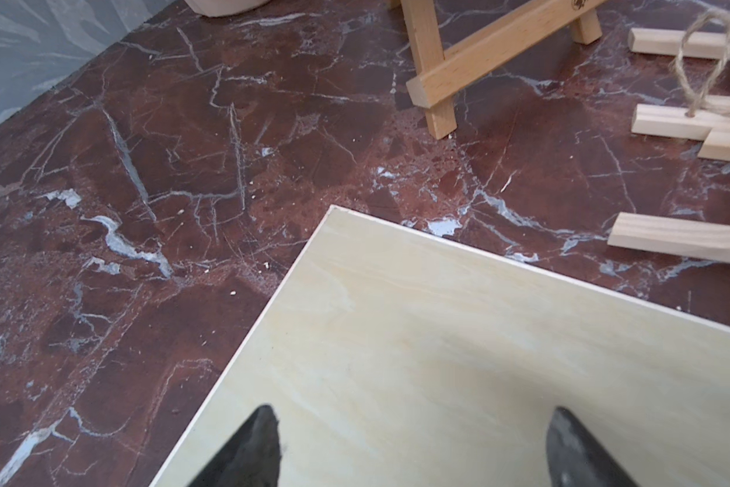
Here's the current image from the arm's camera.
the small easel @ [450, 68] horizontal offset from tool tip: 2.5 cm right
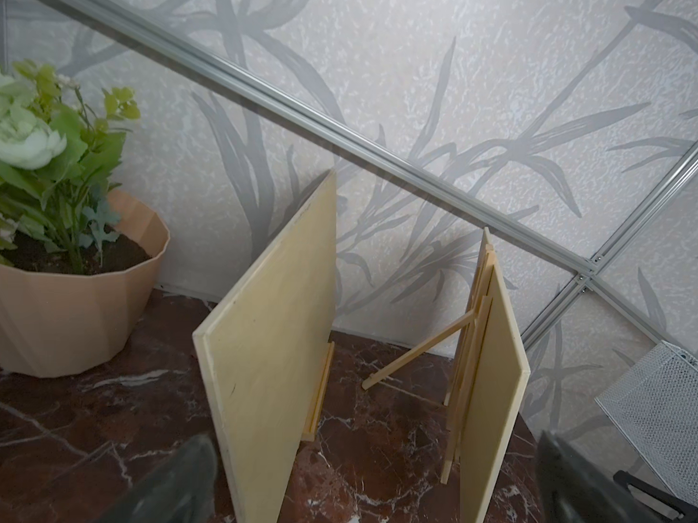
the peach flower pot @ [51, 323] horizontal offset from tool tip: 34.9 cm left
